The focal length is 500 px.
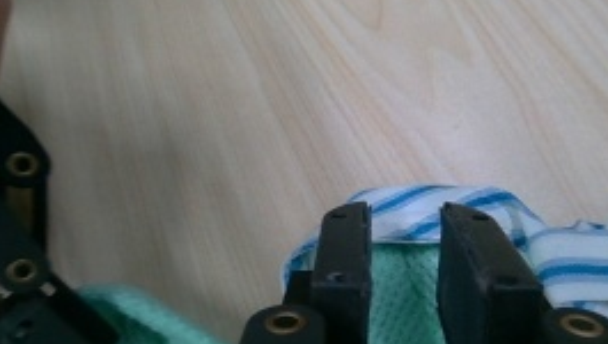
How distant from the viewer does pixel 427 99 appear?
0.171 meters

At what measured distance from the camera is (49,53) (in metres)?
0.214

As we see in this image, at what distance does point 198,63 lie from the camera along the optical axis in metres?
0.197

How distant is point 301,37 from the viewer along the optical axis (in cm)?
19.5

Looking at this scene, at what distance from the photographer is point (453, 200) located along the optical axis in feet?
0.362

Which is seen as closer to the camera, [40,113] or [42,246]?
[42,246]

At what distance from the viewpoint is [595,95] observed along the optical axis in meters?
0.160

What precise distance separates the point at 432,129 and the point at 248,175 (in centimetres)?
6.3

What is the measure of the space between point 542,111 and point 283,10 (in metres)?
0.106

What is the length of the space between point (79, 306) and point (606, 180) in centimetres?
15.0

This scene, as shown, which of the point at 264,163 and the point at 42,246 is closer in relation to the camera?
the point at 42,246

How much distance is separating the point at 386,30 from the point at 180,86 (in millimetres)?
80

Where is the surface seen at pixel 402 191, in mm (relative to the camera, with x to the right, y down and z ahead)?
(24, 5, 117)

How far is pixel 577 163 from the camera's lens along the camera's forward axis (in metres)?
0.149

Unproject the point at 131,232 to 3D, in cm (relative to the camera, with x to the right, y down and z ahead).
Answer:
(-5.5, 2.0, 16.6)

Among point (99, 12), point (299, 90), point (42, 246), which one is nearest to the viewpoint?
point (42, 246)

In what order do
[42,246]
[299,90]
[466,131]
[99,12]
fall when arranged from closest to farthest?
1. [42,246]
2. [466,131]
3. [299,90]
4. [99,12]

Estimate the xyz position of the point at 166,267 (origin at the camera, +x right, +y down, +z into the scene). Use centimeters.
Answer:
(-4.2, 3.0, 15.7)

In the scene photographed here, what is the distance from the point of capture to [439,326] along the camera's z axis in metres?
0.098

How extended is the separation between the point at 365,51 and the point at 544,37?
0.065 metres

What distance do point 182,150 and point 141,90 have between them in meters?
0.034

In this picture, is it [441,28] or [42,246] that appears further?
[441,28]

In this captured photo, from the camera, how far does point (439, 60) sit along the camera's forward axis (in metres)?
0.178
